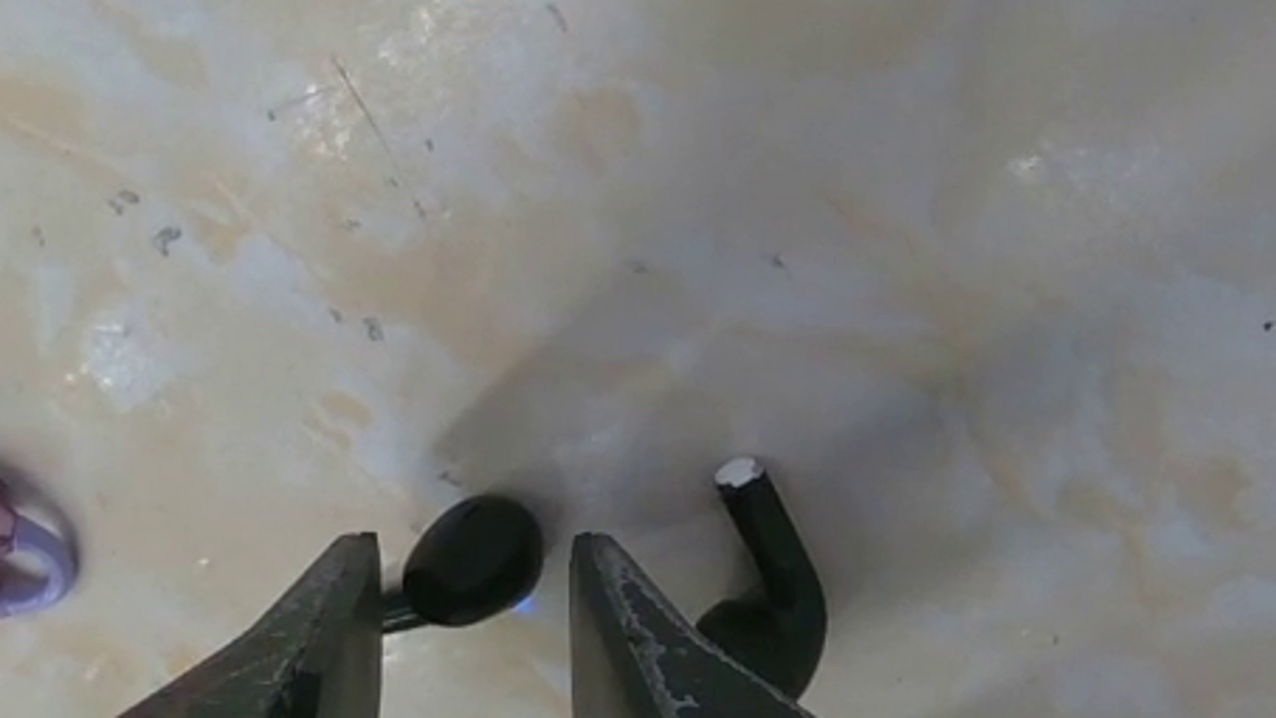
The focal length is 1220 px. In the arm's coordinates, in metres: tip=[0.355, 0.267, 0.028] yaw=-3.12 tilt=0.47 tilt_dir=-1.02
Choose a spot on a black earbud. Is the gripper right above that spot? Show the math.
Black earbud: at (468, 575)
Spot straight below the gripper: (481, 549)
Offset right in the image ≈ -0.001 m
Offset up in the image ≈ -0.003 m
Image right, in the arm's axes = (cos(yaw), sin(yaw)) = (cos(-3.12), sin(-3.12)) = (-1.000, -0.022)
Image up, in the arm's axes = (-sin(yaw), cos(yaw)) = (0.022, -1.000)
Move = offset right × image right + offset up × image up = -0.001 × (-1.000, -0.022) + (-0.003) × (0.022, -1.000) = (0.001, 0.003) m
Target = tip + move = (0.355, 0.267) + (0.001, 0.003) = (0.356, 0.270) m
Length of the move = √(0.001² + 0.003²) = 0.003 m
Lined up (within 0.02 m)? 0.003 < 0.02, so yes
